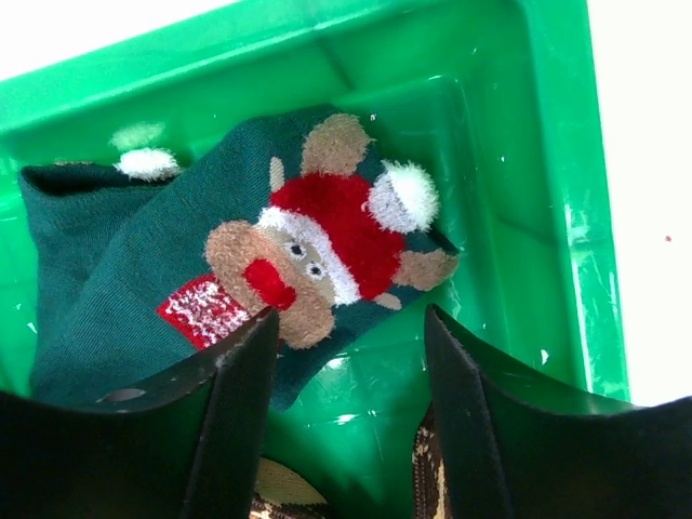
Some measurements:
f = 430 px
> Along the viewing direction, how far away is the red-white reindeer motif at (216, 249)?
about 5.3 inches
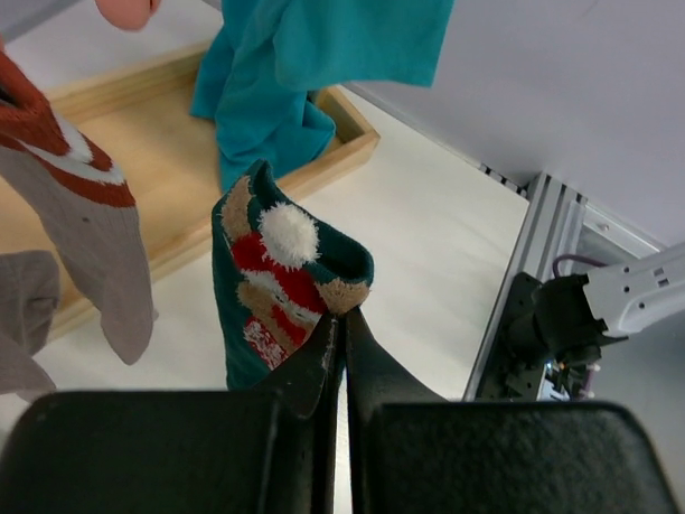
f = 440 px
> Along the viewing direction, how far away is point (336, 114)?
about 23.2 inches
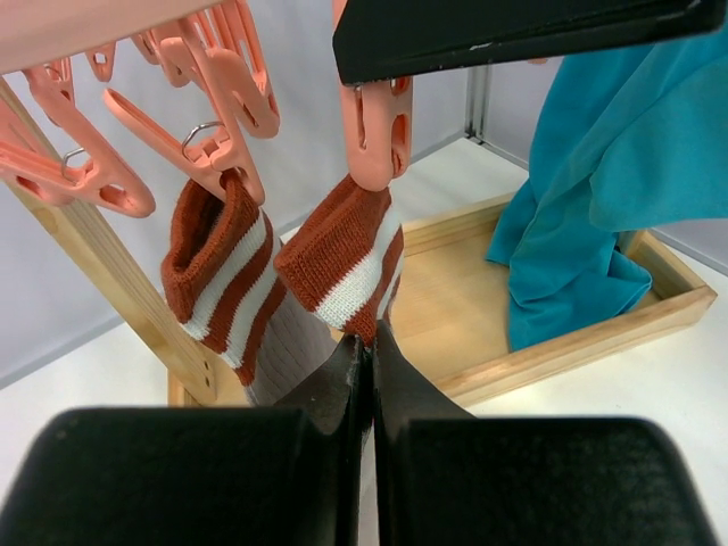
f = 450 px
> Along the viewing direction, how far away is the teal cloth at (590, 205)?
about 13.6 inches
